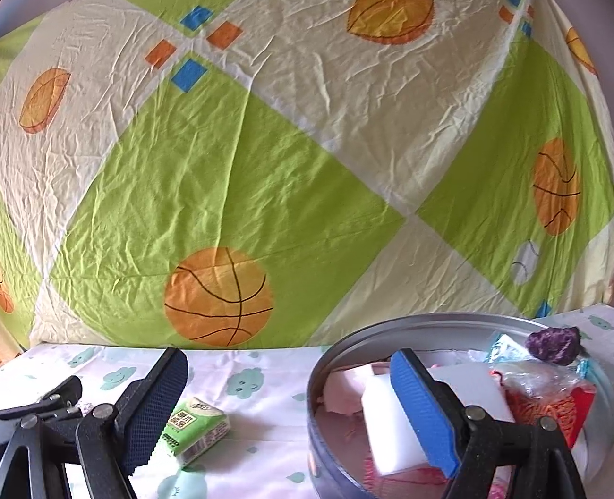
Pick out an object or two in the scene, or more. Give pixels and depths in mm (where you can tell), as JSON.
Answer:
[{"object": "tin", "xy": [332, 457], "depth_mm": 122}, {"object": "white sponge block", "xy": [384, 419], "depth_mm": 130}, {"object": "red packet", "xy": [544, 412]}]

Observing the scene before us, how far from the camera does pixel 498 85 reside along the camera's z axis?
0.304 m

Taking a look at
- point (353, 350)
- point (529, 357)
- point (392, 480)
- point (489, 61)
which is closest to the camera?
point (392, 480)

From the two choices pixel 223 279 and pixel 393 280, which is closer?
pixel 223 279

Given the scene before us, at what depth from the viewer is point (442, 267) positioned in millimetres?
375

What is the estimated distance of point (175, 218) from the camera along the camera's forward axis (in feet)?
1.066

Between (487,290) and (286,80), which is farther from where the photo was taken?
(487,290)

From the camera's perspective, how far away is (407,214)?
345 mm

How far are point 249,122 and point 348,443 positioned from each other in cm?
33.9

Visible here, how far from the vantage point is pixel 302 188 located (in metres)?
0.323

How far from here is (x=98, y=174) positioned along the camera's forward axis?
0.312 meters

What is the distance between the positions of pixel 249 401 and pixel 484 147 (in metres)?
0.438

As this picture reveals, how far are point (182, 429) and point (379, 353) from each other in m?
0.220

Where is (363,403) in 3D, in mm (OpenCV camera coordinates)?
(35, 90, 151)

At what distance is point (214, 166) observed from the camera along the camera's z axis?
0.317 m

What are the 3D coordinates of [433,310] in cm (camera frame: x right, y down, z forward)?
(18.4, 8.5, 38.6)

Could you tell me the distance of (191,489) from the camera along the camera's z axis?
0.150 meters

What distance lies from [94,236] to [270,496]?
38.0cm
